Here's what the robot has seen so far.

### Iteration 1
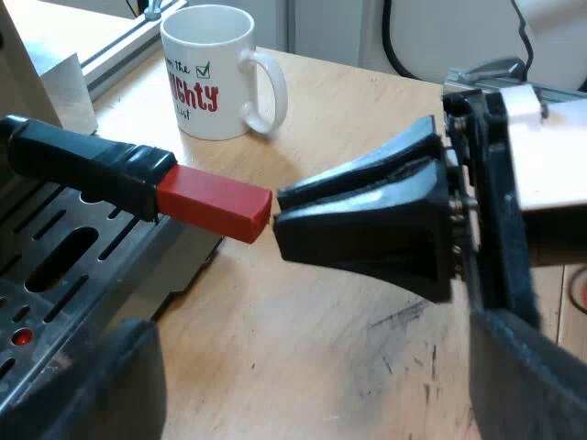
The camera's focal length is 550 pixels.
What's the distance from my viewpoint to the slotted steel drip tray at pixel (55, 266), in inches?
The depth of the slotted steel drip tray at pixel (55, 266) is 13.4 inches.

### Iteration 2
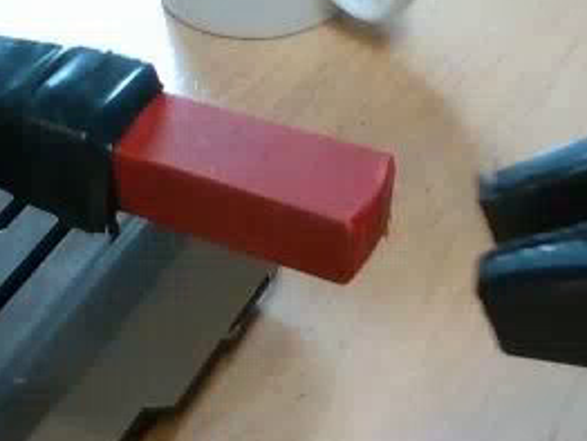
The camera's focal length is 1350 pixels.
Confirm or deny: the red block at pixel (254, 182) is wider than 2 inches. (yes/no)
no
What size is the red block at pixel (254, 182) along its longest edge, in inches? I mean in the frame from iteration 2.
The length of the red block at pixel (254, 182) is about 1.9 inches.
